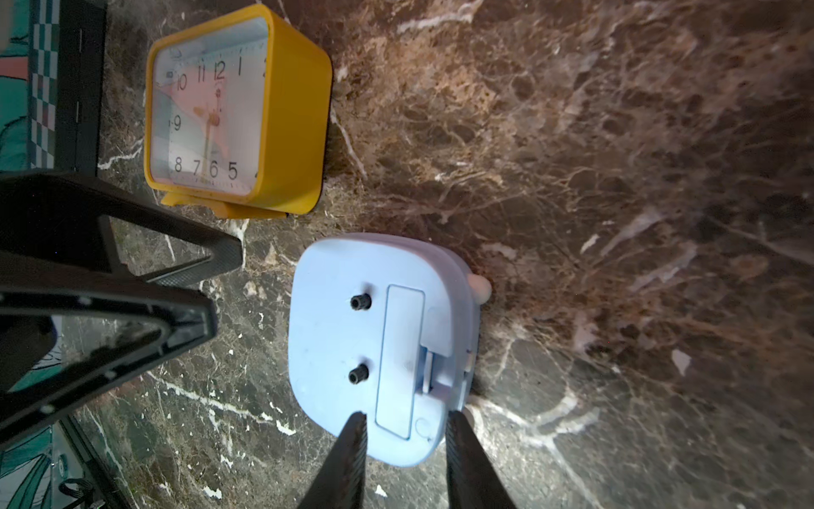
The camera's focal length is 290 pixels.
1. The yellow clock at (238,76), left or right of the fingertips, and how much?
10.5 centimeters to the left
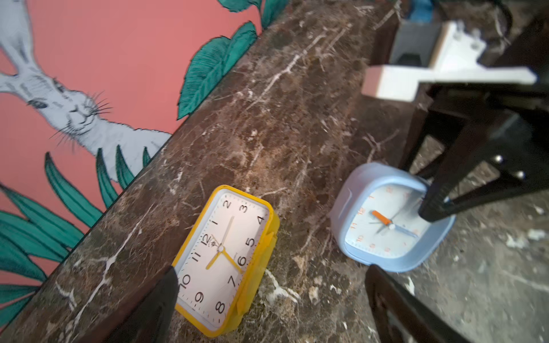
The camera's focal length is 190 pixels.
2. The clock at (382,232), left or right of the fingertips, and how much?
10.9 centimeters to the right
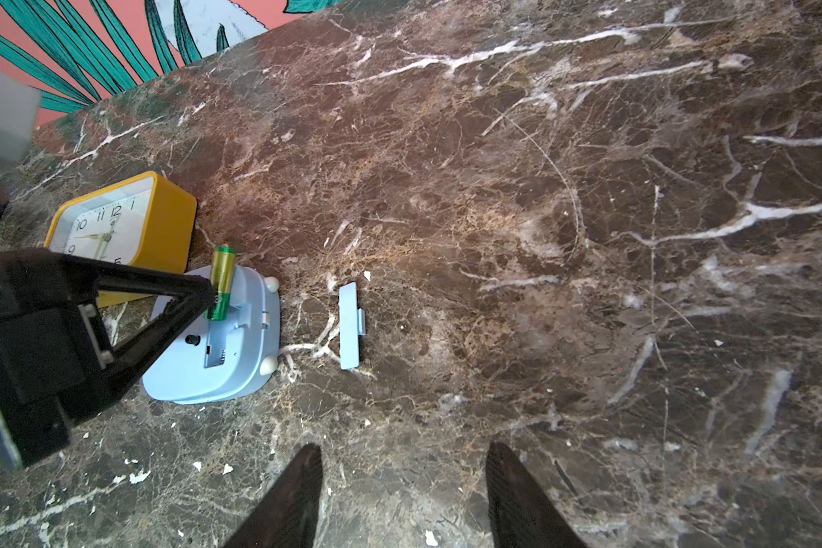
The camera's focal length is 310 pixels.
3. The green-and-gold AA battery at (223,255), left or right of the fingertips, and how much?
11.9 centimeters to the left
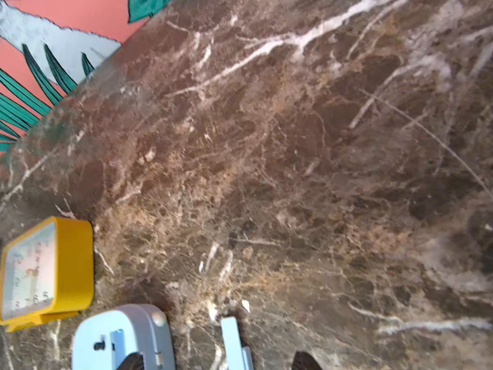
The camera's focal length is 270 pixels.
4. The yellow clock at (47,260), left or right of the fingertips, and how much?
20.3 centimeters to the left
